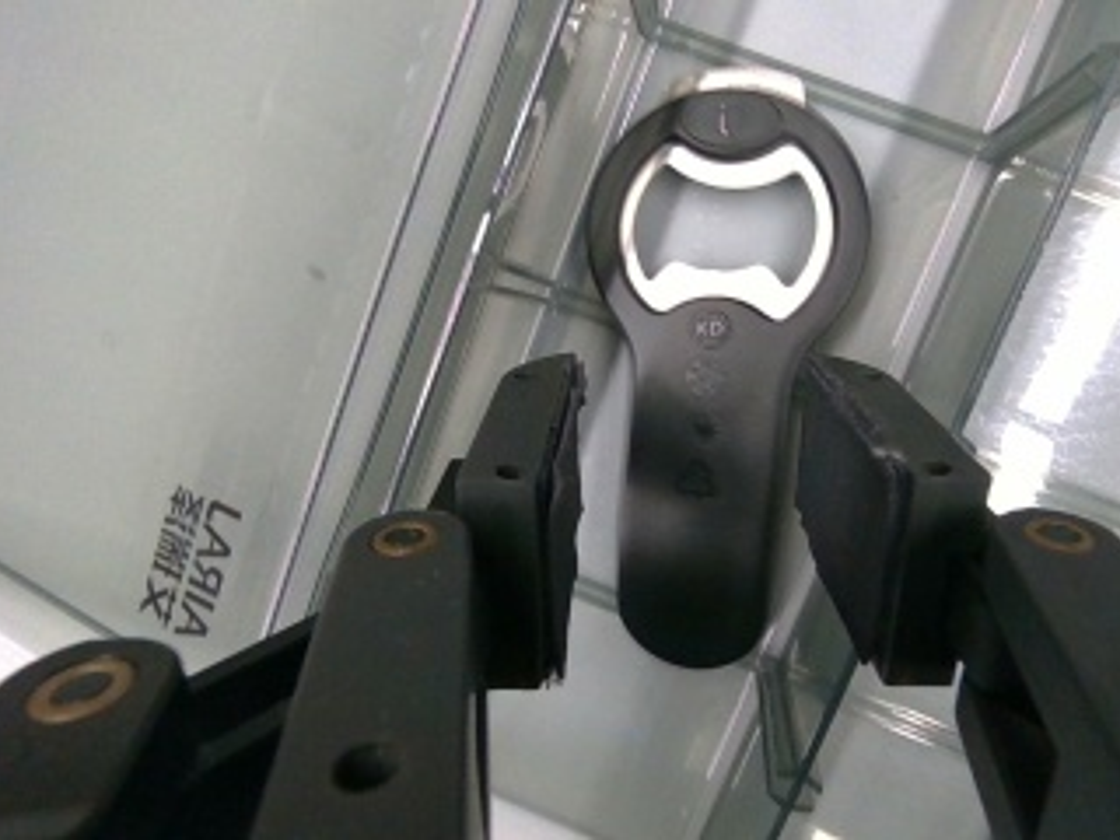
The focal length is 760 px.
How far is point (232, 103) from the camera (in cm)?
13.9
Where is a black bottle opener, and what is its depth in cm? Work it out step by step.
Pixel: (722, 327)
Opposite edges: (728, 71), (728, 659)
Apparent size = 659 - 71 = 588 px
Real size: about 9.8 cm
Depth = focal length * real size / apparent size = 760 * 9.8 / 588 = 12.7 cm
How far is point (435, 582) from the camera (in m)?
0.066
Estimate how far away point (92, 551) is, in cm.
15.3
